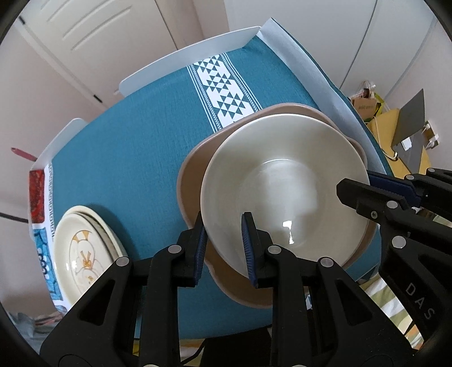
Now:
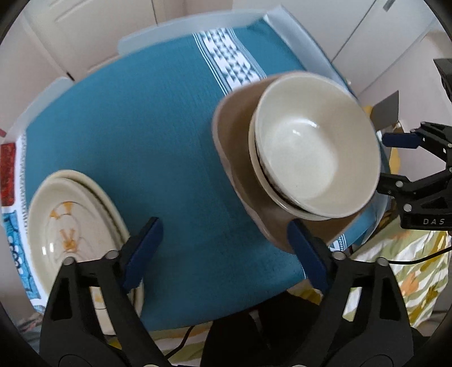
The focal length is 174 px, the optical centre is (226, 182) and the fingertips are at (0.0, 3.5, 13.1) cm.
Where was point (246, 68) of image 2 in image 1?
[238, 99]
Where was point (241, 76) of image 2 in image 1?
[233, 109]
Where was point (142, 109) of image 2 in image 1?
[141, 151]
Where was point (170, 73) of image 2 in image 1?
[165, 113]
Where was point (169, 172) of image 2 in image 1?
[164, 212]
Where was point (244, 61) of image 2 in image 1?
[237, 90]
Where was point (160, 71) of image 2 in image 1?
[156, 111]
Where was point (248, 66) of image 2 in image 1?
[241, 96]
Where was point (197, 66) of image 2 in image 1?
[190, 102]
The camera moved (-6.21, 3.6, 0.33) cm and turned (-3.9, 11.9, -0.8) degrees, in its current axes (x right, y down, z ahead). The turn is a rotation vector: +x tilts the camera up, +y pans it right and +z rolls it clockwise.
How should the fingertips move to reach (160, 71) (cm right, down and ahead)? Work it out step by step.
Match in image 1: (156, 111)
Lens distortion: too large to triangulate
Estimated depth ≈ 21.8 cm
Right of the camera ≈ -10.5 cm
Down from the camera ≈ -17.6 cm
From the fingertips = (right, down, depth) − fingertips = (-10.5, -17.6, 21.8) − (0.0, 3.5, 13.1) = (-10.5, -21.1, 8.7) cm
Between the fingers? no
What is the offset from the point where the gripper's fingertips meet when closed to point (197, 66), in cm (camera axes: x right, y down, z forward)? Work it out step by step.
Match in image 1: (190, 102)
Lens distortion: noticeable, but triangulation still works here
Corrected for the turn = (190, 102) rotated by (3.9, -11.9, 0.8) degrees = (149, 80)
Parallax in x = 149 − 197 = -48 px
Pixels from centre = 149 − 226 = -77 px
Depth = (focal length × move right − pixels from centre × move ahead) / parallax = (174 × (-6.21) − (-77) × 0.33) / (-48) = (-1080.54 − (-25.41)) / (-48) = -1055.13 / (-48) = 22.0 cm
Right of the camera ≈ -4.4 cm
Down from the camera ≈ -17.9 cm
From the fingertips = (right, down, depth) − fingertips = (-4.4, -17.9, 22.0) − (0.0, 3.5, 13.1) = (-4.4, -21.4, 8.9) cm
Between the fingers? no
